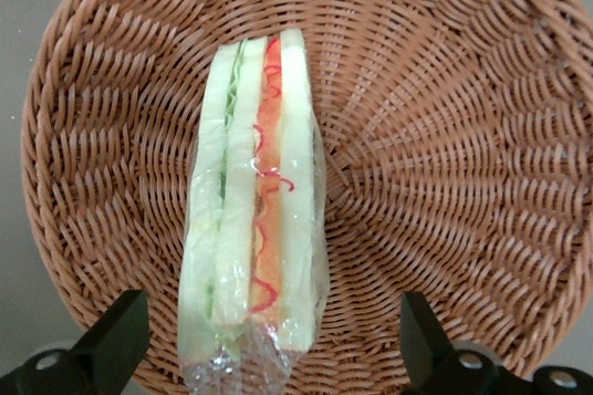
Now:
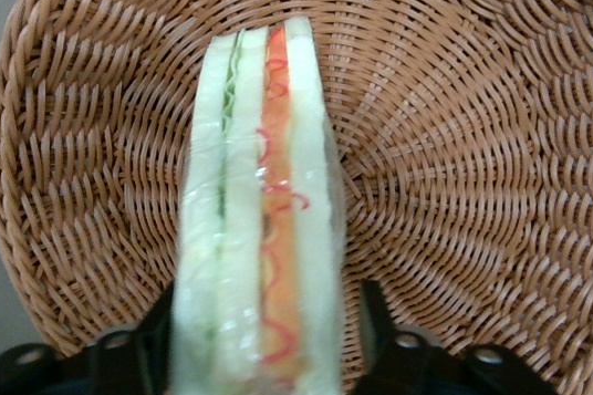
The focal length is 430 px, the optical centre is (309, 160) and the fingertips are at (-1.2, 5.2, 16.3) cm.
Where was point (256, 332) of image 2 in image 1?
[247, 287]
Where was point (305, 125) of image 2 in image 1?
[294, 122]
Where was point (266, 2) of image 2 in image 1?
[265, 15]
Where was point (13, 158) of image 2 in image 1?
[47, 151]
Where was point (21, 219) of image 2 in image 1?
[52, 205]
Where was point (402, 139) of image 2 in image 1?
[384, 134]
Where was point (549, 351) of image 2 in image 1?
[513, 318]
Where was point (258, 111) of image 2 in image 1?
[255, 109]
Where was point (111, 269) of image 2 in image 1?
[127, 252]
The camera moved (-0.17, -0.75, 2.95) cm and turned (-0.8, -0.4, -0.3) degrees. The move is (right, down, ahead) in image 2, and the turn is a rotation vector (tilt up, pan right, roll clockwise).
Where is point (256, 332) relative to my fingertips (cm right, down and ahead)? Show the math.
Match in image 1: (247, 287)
Lens distortion: small
With the camera's turn undone = (247, 287) rotated by (0.8, 0.4, 0.3) degrees = (250, 280)
Disparity in y = 280 - 332 = -52 px
Pixels from centre = 280 - 160 = 120 px
Depth = (focal length * move down - pixels from centre * move ahead) / disparity = (430 * (-0.75) - 120 * 2.95) / (-52) = (-322.5 - 354) / (-52) = -676.5 / (-52) = 13.0 cm
Right of the camera = (x - centre x) * depth / focal length = (256 - 309) * 13.0 / 430 = -1.6 cm
Down from the camera = (y - centre y) * depth / focal length = (332 - 160) * 13.0 / 430 = 5.2 cm
Offset = (right, down, depth) - fingertips = (-1.6, 5.2, 13.0) - (-1.2, 5.2, 16.3) = (-0.4, 0.0, -3.3) cm
Between the fingers? maybe
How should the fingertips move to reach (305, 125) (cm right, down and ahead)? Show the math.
Match in image 1: (294, 122)
Lens distortion: small
With the camera's turn undone = (294, 122) rotated by (0.8, 0.4, 0.3) degrees = (297, 116)
Disparity in y = 116 - 125 = -9 px, too small to triangulate
Estimated depth: about 15.4 cm
Right of the camera = (x - centre x) * depth / focal length = (305 - 309) * 15.4 / 430 = -0.1 cm
Down from the camera = (y - centre y) * depth / focal length = (125 - 160) * 15.4 / 430 = -1.3 cm
Offset = (right, down, depth) - fingertips = (-0.1, -1.3, 15.4) - (-1.2, 5.2, 16.3) = (1.1, -6.5, -0.9) cm
Between the fingers? no
